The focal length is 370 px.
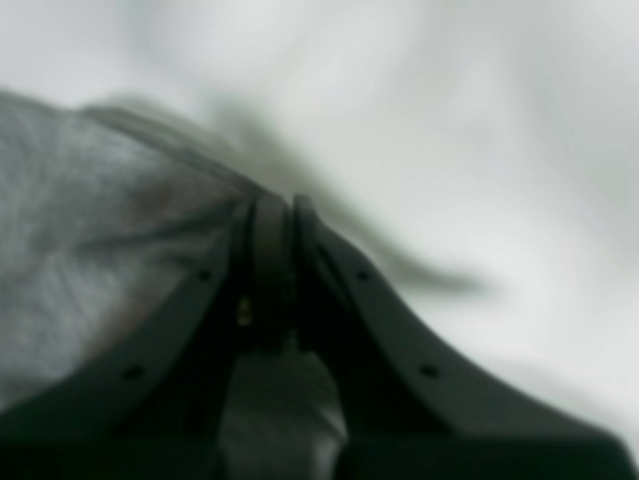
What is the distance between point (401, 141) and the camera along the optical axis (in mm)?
131

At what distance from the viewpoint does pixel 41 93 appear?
13.8 cm

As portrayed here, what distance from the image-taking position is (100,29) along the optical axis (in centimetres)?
13.2

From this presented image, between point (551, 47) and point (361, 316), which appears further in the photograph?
point (551, 47)

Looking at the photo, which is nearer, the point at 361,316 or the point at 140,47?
the point at 361,316

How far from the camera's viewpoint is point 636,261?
0.132m

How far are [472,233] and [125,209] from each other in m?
0.126

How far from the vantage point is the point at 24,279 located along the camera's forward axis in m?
0.135

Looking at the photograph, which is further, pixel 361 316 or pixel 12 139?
pixel 12 139

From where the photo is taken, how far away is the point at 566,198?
0.130 metres

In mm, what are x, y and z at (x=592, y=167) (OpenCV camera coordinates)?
(89, -24, 127)

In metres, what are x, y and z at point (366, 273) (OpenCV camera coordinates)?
(0.011, 0.008, 0.087)

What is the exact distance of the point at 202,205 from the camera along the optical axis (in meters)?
0.126

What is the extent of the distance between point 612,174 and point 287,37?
117 mm

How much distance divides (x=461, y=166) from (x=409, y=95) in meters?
0.030

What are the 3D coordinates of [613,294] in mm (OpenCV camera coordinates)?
(101, 19, 135)

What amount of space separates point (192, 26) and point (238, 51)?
20 millimetres

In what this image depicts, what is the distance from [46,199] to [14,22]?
75 mm

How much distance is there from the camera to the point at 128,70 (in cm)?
13.4

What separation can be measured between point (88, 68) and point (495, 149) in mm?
154

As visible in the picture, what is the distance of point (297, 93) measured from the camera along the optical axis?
13.0cm
